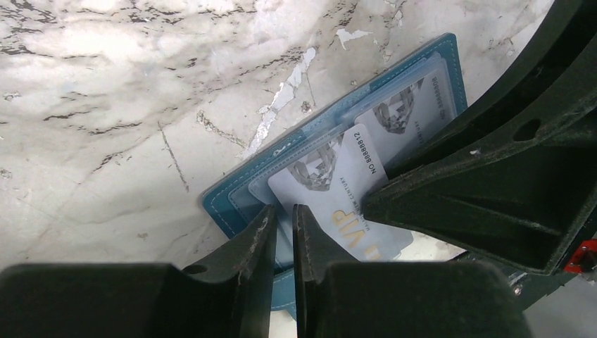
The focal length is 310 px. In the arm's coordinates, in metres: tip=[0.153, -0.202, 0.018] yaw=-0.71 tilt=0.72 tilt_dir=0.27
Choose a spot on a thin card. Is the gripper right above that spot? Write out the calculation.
Thin card: at (403, 121)
Where the gripper would land: (284, 209)
Offset right in the image ≈ 0.069 m
Offset up in the image ≈ 0.039 m
Image right, in the arm's axes = (cos(yaw), sin(yaw)) = (cos(-0.71), sin(-0.71)) = (0.758, -0.652)
Image up, in the arm's axes = (-sin(yaw), cos(yaw)) = (0.652, 0.758)
Move = offset right × image right + offset up × image up = 0.069 × (0.758, -0.652) + 0.039 × (0.652, 0.758) = (0.078, -0.015) m
Target = tip + move = (0.153, -0.202) + (0.078, -0.015) = (0.231, -0.217) m
Distance to move = √(0.078² + (-0.015)²) = 0.079 m
Lined up (within 0.02 m)? 0.079 ≥ 0.02, so no
